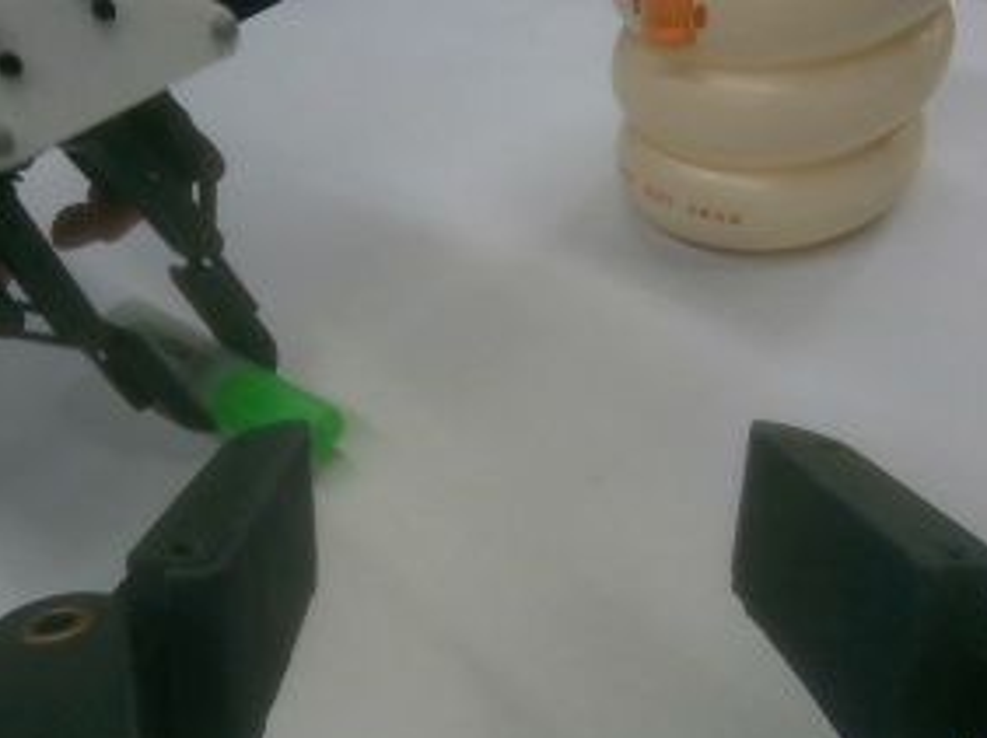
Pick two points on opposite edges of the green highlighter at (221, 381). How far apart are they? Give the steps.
Actual span: about 2.6 cm
Opposite edges: (197, 425), (236, 354)
Span in pixels = sqrt((236 - 197)^2 + (425 - 354)^2) = 81 px
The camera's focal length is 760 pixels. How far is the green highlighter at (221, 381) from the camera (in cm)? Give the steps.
Distance from the camera = focal length * actual span / span in pixels = 760 * 2.6 / 81 = 24.4 cm
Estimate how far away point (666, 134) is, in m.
0.242
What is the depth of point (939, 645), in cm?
6.9
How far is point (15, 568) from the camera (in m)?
0.231
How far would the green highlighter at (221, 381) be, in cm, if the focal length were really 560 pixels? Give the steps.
Distance from the camera = focal length * actual span / span in pixels = 560 * 2.6 / 81 = 18.0 cm
